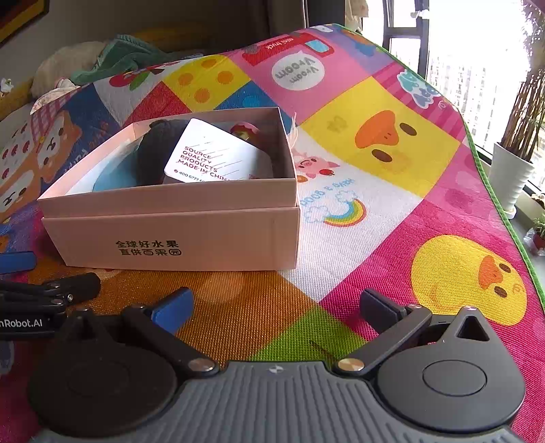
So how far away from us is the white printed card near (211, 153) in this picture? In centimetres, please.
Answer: 17.1
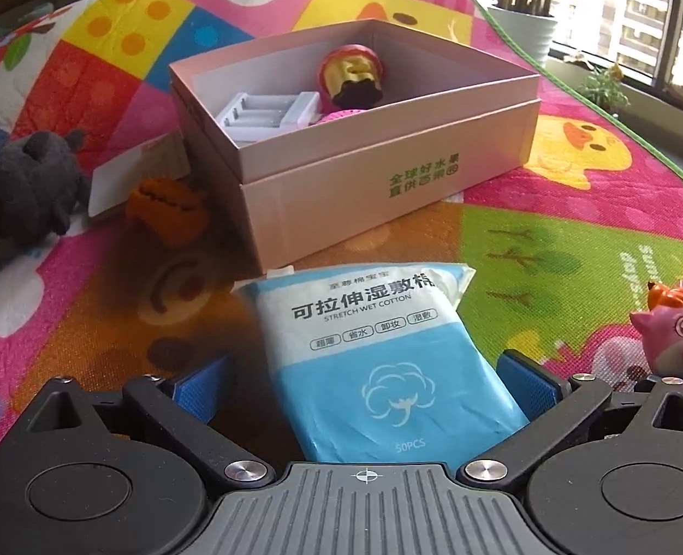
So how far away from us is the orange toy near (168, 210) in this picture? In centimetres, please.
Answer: 20.9
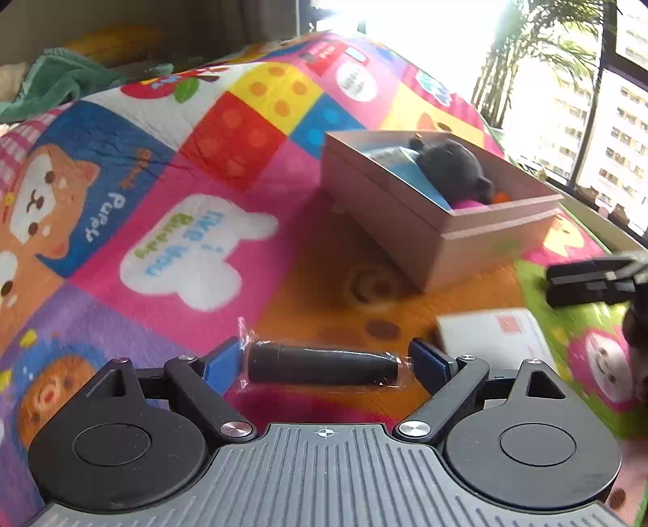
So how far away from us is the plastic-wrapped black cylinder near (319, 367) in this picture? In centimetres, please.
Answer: 12.6
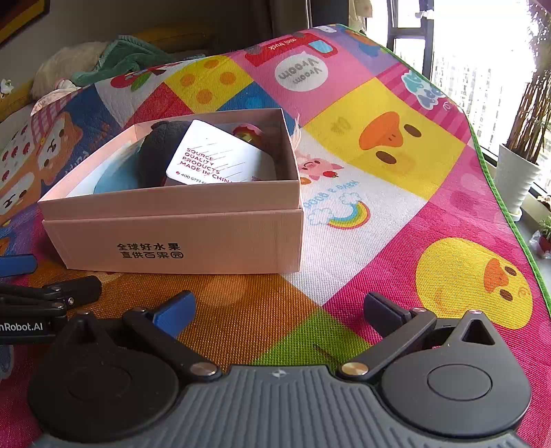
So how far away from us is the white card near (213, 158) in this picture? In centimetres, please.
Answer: 16.9
